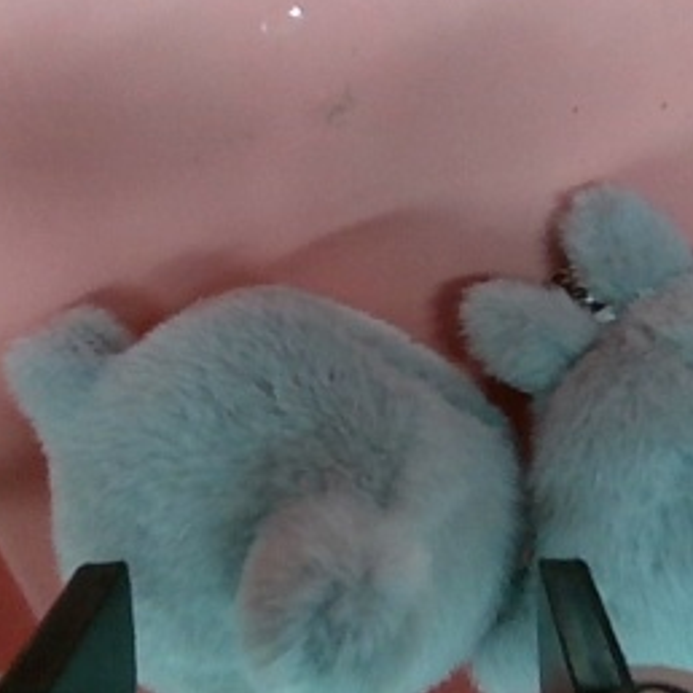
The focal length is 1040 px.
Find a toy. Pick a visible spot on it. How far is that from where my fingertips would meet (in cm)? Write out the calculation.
Where the fingertips would meet: pixel (332, 605), depth ≈ 16.4 cm
Toy: pixel (302, 484), depth ≈ 17.7 cm
Forward = object depth - fingertip depth = 17.7 - 16.4 = 1.3 cm
Right of the fingertips ≈ -0.6 cm
Down from the fingertips ≈ -1.6 cm
Straight-line distance = √(forward² + right² + down²) = √(1.3² + (-0.6)² + (-1.6)²) = 2.1 cm
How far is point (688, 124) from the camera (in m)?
0.22
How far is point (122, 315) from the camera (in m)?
0.23
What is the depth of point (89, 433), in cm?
18.7
